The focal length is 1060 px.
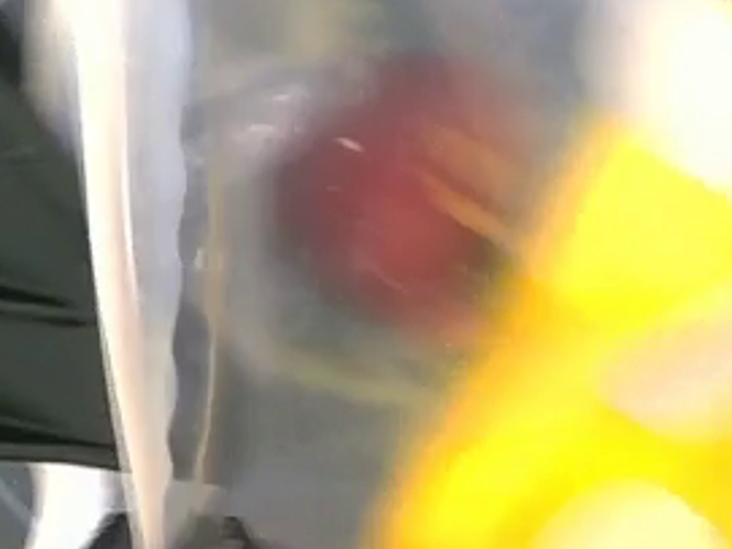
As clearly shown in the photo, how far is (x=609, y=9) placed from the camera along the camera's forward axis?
0.38 metres

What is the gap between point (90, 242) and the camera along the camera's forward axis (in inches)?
5.68

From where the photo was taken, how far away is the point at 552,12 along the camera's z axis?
0.38 meters

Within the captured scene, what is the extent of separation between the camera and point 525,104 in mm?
365

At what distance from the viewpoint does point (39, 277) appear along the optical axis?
14.5 cm

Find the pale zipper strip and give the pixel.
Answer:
[133, 247]

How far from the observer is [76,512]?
380mm
